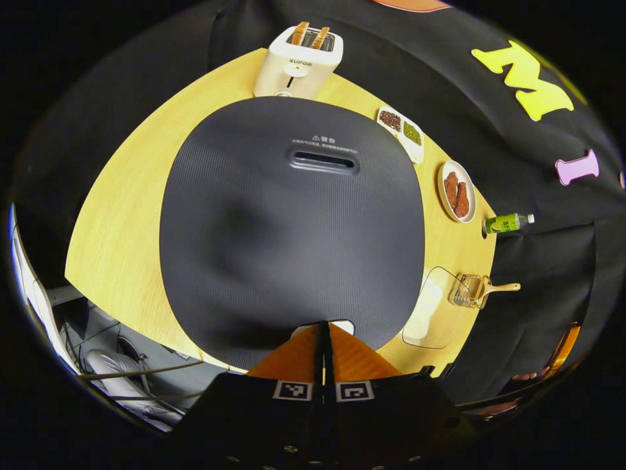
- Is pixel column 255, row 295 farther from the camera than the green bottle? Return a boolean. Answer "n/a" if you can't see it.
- False
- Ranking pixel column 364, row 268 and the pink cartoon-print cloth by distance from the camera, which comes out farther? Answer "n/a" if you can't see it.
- n/a
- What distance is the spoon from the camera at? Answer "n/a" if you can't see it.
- n/a
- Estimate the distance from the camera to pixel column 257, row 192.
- Approx. 4.9 inches.
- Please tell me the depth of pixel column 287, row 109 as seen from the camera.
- Approx. 5.3 inches.
